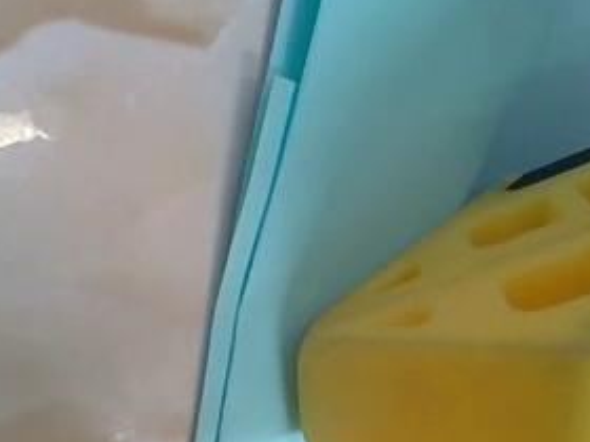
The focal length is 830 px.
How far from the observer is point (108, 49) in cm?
7.6

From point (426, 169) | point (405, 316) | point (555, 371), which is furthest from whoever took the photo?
point (426, 169)

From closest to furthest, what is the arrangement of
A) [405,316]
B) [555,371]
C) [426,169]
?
1. [555,371]
2. [405,316]
3. [426,169]

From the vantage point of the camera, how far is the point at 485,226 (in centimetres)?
10.3

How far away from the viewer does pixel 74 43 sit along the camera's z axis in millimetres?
74

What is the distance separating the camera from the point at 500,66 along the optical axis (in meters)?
0.117

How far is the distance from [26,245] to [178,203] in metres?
0.017

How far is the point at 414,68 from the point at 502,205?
2.0 cm

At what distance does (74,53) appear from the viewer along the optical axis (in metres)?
0.074

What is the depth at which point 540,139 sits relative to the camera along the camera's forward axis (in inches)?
4.97

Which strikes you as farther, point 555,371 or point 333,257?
point 333,257

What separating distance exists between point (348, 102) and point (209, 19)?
0.81 inches

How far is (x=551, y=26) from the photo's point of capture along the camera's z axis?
125 millimetres

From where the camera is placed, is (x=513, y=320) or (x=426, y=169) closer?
(x=513, y=320)

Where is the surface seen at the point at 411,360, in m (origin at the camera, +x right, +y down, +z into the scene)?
(0.011, 0.013, 0.078)

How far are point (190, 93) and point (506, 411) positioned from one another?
0.042 m

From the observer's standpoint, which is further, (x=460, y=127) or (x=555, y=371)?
(x=460, y=127)

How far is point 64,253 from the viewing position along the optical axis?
7.5 cm

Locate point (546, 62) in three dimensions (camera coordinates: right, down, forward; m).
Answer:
(0.036, -0.023, 0.125)

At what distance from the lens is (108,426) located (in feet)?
0.260

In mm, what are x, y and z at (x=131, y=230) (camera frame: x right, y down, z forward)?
(-16, 1, 79)
